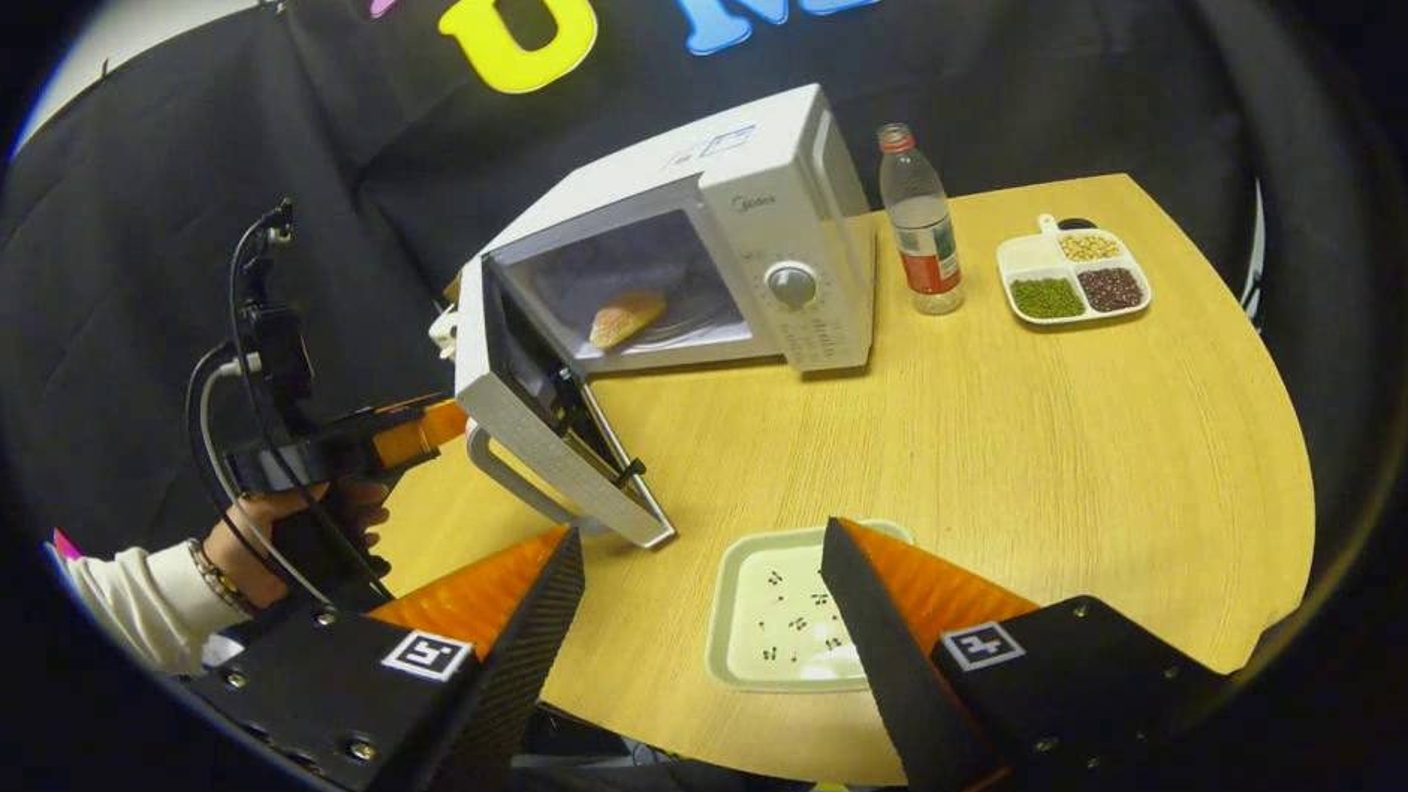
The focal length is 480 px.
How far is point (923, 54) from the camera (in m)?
0.57
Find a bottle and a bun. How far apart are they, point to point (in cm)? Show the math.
Bottle: at (922, 219), depth: about 41.0 cm
Bun: at (629, 313), depth: about 60.9 cm
Offset in the image plane: about 31.6 cm
Depth offset = 60.9 - 41.0 = 19.9 cm
Total distance = sqrt(offset in the image plane^2 + depth offset^2) = sqrt(31.6^2 + 19.9^2) = 37.3 cm
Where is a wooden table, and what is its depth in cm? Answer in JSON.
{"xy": [1054, 458], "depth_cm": 29.1}
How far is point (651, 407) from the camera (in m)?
0.56
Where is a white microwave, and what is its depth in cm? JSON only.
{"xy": [768, 190], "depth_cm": 35.8}
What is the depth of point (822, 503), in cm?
36.7
